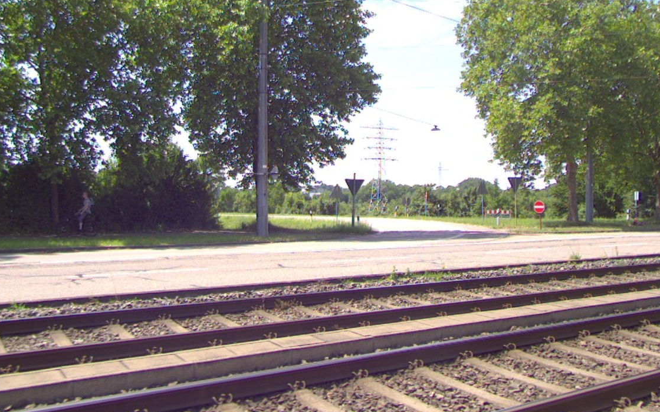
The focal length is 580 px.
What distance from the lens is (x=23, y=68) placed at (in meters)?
28.2

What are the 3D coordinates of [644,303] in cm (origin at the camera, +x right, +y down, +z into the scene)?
(465, 139, 925)

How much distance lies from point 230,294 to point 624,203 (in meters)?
69.5

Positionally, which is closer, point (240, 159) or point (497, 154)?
point (240, 159)

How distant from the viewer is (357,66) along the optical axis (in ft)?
99.5

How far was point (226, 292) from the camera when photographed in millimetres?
8514

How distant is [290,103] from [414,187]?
4174 cm

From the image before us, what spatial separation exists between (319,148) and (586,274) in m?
25.5

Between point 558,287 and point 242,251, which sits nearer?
point 558,287

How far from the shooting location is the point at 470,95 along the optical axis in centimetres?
4158

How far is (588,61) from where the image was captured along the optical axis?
3585cm

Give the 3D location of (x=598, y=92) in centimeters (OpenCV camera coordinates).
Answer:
(1631, -669, 3737)

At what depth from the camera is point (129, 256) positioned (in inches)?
551

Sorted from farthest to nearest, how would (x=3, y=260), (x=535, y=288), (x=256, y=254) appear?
(x=256, y=254)
(x=3, y=260)
(x=535, y=288)

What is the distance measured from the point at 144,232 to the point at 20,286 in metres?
14.7

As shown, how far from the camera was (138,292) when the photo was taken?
7976 millimetres

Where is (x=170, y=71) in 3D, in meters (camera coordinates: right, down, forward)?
(-9.04, -7.31, 31.94)

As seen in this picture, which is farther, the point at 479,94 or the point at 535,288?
the point at 479,94

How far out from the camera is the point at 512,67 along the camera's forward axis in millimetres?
38734

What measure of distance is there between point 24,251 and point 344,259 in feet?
30.0

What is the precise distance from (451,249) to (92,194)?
1537 centimetres

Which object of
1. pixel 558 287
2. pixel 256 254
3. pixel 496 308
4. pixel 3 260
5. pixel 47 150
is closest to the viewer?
pixel 496 308

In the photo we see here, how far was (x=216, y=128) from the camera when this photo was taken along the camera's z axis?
3164cm
